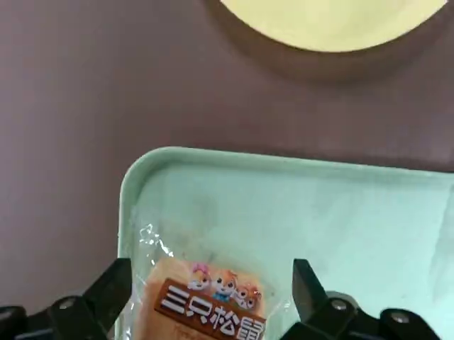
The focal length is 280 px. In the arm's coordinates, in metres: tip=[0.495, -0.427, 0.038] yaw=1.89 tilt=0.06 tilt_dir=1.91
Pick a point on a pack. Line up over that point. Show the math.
Pack: pixel (209, 304)
Where the gripper would land: (213, 263)
Error right in the image ≈ -0.002 m
Error up in the image ≈ -0.017 m
Image right, in the arm's axes = (cos(yaw), sin(yaw)) = (cos(1.89), sin(1.89)) = (-0.314, 0.949)
Image up, in the arm's axes = (-sin(yaw), cos(yaw)) = (-0.949, -0.314)
Move = error right · image right + error up · image up = -0.002 · (-0.314, 0.949) + (-0.017) · (-0.949, -0.314) = (0.017, 0.003) m
Goal = tip + move = (0.495, -0.427) + (0.017, 0.003) = (0.512, -0.424) m
Length of the move = √(0.017² + 0.003²) = 0.017 m
Lined up to begin with (within 0.02 m)? 0.017 < 0.02, so yes
